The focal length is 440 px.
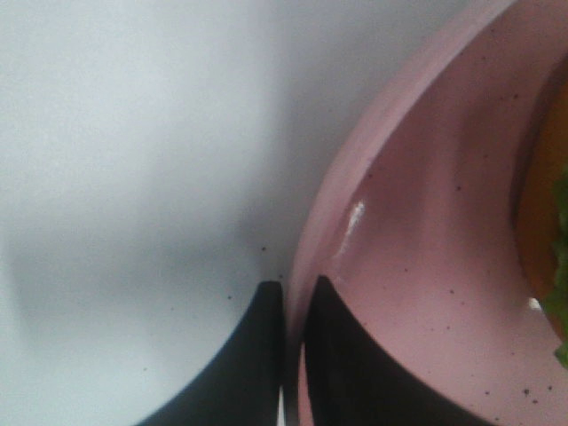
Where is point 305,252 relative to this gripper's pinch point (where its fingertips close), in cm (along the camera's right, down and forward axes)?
(0.6, -1.6, 0.5)

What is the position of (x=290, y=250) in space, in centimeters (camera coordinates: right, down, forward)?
(0.2, 1.5, 12.7)

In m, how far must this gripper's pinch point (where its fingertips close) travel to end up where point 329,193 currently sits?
0.035

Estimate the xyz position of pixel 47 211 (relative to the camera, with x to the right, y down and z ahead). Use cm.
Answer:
(-5.8, 0.4, 11.0)

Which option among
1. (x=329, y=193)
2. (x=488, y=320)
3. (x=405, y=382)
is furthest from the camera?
(x=488, y=320)

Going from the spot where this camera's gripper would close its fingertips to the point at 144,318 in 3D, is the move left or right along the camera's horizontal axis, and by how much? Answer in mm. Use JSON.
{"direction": "left", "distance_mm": 39}

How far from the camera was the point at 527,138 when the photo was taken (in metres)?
0.127

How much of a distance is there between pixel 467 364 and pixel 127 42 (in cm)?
14.1

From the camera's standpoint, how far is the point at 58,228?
0.367 ft

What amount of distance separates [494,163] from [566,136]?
19mm

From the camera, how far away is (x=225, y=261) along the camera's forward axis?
0.124m

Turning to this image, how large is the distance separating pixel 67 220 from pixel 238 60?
0.058m

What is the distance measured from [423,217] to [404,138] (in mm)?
25

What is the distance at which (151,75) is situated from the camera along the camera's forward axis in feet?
0.347

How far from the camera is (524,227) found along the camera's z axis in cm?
13.3

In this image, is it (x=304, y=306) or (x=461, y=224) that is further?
(x=461, y=224)

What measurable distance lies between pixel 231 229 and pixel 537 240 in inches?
3.48

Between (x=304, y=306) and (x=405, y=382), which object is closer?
(x=405, y=382)

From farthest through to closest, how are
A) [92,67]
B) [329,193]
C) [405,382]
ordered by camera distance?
[329,193] > [92,67] > [405,382]

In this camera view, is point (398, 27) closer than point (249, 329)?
No

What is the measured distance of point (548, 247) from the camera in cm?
12.7

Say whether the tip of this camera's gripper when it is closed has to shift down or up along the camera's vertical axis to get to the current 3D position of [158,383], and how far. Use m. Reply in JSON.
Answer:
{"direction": "down", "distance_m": 0.023}

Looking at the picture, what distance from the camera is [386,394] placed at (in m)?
0.069

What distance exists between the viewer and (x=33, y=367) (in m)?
0.122

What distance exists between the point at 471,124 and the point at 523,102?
15 mm

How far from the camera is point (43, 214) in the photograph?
110 millimetres

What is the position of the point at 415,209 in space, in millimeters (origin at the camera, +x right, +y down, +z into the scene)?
(38, 4, 129)
